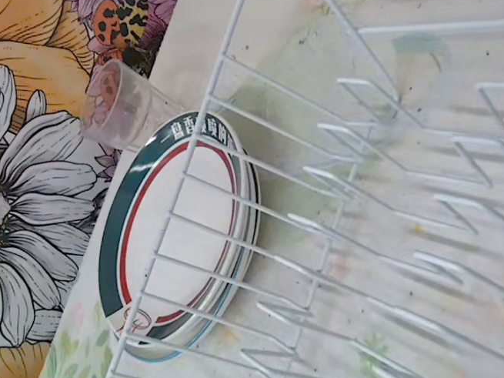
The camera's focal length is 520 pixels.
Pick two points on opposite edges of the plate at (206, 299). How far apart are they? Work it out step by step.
Real size: about 16.6 cm
Edges: (154, 339), (198, 145)
Size in the image = sqrt((198 - 154)^2 + (339 - 145)^2) = 199 px
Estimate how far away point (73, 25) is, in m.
0.669
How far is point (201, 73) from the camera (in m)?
0.579
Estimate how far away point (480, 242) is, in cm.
29.4
